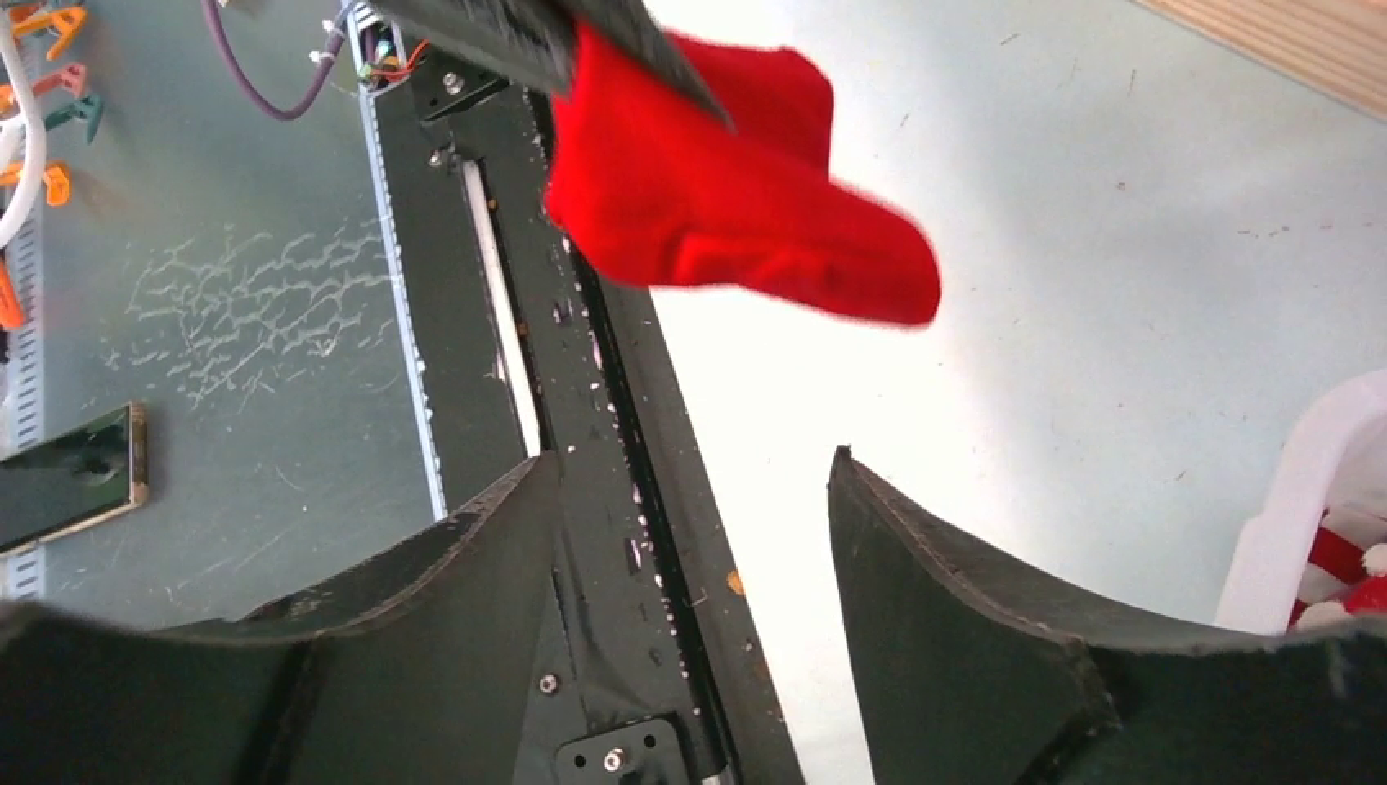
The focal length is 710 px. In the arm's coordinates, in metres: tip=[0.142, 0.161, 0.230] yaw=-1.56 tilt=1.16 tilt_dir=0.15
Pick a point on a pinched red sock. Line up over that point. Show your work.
Pinched red sock: at (691, 203)
Going straight down, the gripper lands at: (825, 529)
Error right in the picture ≈ 0.014 m (as if seen from straight overhead; perspective puts the point's pixel left of the landing spot)
Error up in the picture ≈ 0.035 m
Picture right, in the arm's axes = (cos(yaw), sin(yaw)) = (cos(-1.56), sin(-1.56)) = (0.011, -1.000)
Picture up, in the arm's axes = (-sin(yaw), cos(yaw)) = (1.000, 0.011)
Move = error right × picture right + error up × picture up = 0.014 × (0.011, -1.000) + 0.035 × (1.000, 0.011) = (0.035, -0.014) m
New position = tip + move = (0.142, 0.161) + (0.035, -0.014) = (0.177, 0.147) m
Distance to move = √(0.035² + (-0.014)²) = 0.038 m
Lined up before the move (within 0.02 m)? 0.038 ≥ 0.02, so no
